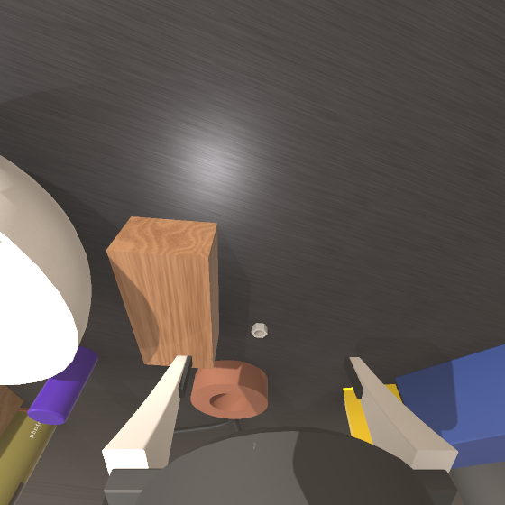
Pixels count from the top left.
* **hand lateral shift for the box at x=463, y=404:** right by 134 millimetres
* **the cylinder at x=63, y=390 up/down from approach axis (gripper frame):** down by 59 millimetres
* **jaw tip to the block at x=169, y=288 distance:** 59 millimetres
